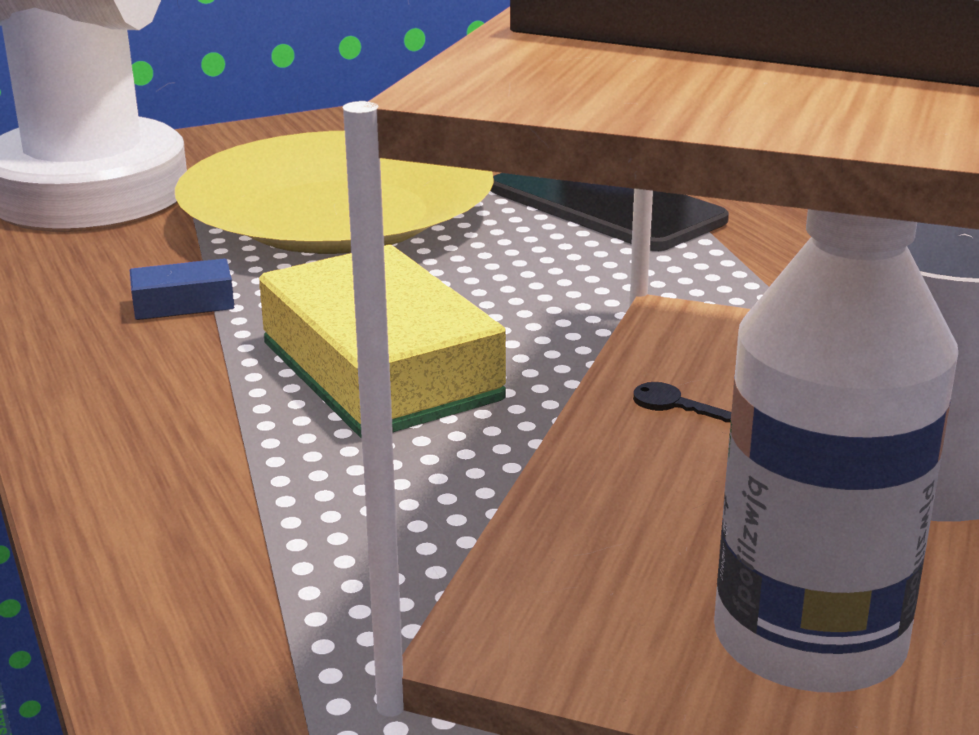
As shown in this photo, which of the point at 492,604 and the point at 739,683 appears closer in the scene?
the point at 739,683

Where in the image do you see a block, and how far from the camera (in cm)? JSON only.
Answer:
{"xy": [181, 289], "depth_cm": 69.8}

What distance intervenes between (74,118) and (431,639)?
1.535 feet

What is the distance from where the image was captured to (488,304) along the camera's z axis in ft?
2.343

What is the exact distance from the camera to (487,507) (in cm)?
54.8

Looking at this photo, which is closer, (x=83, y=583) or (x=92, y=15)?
(x=83, y=583)

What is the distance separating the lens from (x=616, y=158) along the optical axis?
33.7 centimetres

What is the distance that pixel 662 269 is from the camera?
2.468 ft

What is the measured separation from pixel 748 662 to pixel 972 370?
0.438 feet

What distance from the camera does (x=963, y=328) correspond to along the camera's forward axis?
1.569ft

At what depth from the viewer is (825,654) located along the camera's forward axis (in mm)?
425

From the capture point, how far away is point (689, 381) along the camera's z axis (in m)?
0.611

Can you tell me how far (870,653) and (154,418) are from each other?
0.330m

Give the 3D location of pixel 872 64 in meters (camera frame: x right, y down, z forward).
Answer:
(0.103, -0.081, 0.376)

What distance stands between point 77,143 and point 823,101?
1.825 feet

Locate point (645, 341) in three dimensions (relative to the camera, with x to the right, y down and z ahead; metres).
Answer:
(0.072, -0.012, 0.646)

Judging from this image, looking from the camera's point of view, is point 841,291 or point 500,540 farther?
point 500,540

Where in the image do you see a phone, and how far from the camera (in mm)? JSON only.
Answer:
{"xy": [613, 208], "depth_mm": 809}

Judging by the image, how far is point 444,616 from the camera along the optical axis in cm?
46.6
